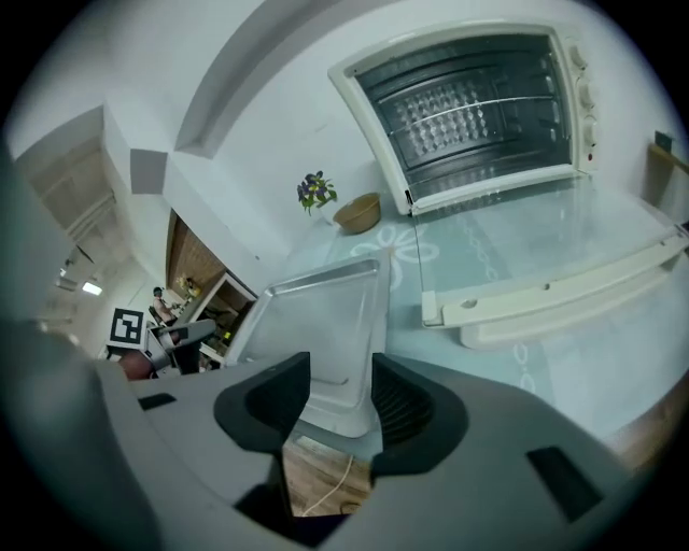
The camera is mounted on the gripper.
[INFO] pixel 463,340 range from camera: 10.0 centimetres.
[INFO] pixel 451,318 depth: 8.6 centimetres.
[INFO] pixel 394,228 z distance from camera: 28.6 centimetres.
[INFO] estimated depth of pixel 449,294: 10.2 centimetres.
[INFO] greater camera distance (pixel 460,323, pixel 223,143): Pixel 223,143.
[INFO] range to pixel 390,352: 14.6 centimetres.
